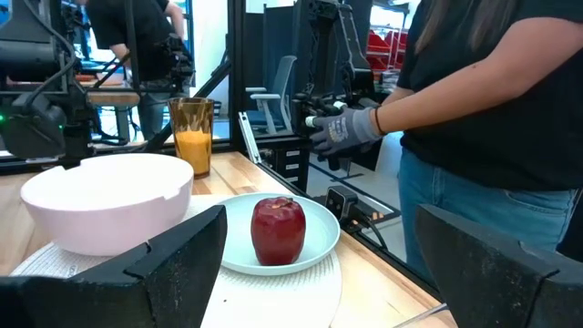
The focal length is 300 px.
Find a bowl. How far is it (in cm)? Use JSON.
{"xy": [118, 208], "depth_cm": 30.4}
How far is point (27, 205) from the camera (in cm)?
30.3
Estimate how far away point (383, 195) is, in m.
2.932
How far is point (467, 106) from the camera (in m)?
0.457
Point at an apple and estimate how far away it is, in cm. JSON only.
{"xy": [278, 221], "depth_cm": 32.5}
